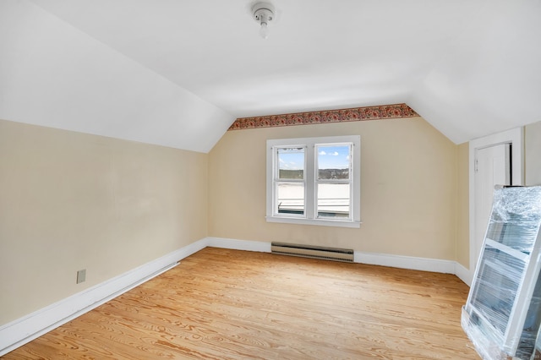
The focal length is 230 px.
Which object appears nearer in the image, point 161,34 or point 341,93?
point 161,34

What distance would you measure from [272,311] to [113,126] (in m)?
2.65

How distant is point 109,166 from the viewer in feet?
8.87

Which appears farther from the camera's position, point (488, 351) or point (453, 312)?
point (453, 312)

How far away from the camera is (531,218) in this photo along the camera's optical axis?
5.66 ft

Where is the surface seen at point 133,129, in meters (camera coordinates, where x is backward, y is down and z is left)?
(-2.86, -0.61, 1.68)

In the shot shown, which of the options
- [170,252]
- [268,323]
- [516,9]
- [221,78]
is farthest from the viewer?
[170,252]

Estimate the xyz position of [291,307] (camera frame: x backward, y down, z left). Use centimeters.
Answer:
(-249, 135, -22)

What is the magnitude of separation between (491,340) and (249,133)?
3857mm

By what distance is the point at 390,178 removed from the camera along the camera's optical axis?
3543 millimetres

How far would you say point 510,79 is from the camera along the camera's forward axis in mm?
1724

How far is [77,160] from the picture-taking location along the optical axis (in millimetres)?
2371

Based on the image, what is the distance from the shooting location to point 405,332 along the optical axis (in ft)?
6.83

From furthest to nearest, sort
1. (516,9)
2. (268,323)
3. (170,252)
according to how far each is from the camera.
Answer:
(170,252), (268,323), (516,9)

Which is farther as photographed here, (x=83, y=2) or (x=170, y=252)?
(x=170, y=252)

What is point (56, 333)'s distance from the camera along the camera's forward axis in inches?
80.7

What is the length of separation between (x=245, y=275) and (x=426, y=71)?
10.6 feet

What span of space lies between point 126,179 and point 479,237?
4.35 metres

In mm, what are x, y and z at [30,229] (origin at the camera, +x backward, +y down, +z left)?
(-2012, 425, 2059)

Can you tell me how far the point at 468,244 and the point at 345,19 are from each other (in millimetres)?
3089

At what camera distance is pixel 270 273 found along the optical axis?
10.9 feet

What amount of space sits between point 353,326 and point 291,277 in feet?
3.72

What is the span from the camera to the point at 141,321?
7.27 ft
